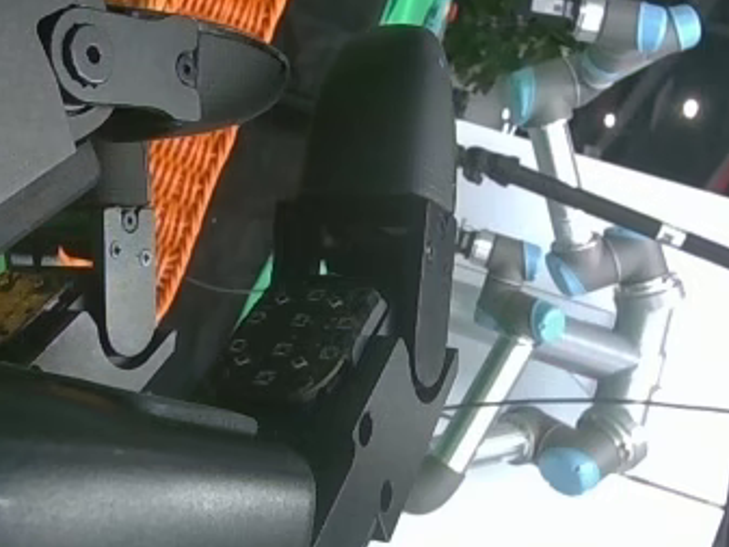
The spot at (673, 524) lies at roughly 7.0 feet from the camera.
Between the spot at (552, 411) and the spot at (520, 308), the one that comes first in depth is the spot at (520, 308).
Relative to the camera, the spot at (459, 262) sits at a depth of 6.0 feet.
